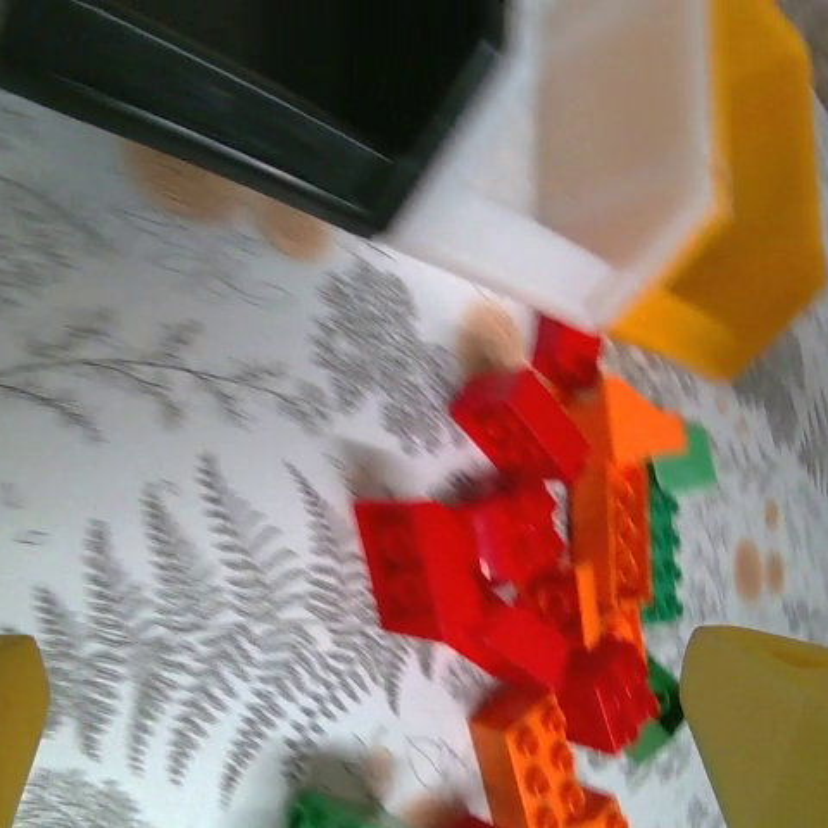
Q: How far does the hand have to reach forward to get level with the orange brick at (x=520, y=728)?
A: approx. 10.2 centimetres
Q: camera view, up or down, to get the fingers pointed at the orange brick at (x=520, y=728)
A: down
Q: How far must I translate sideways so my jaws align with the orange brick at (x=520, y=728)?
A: 6.0 centimetres to the right
